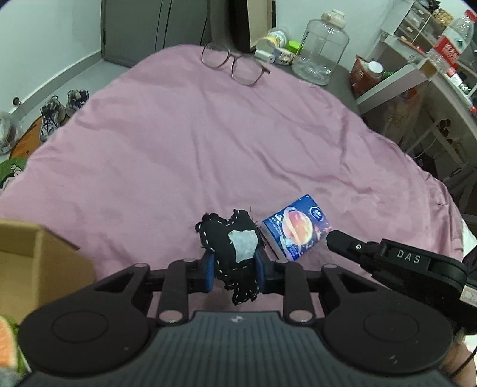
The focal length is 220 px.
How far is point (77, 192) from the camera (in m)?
0.20
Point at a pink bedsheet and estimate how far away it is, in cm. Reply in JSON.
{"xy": [174, 143], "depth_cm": 25.6}
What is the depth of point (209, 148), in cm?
26.6
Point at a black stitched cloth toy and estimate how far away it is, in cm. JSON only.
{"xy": [232, 241], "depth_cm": 13.8}
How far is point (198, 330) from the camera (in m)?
0.05
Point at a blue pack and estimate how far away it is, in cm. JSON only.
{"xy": [297, 227], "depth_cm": 22.7}
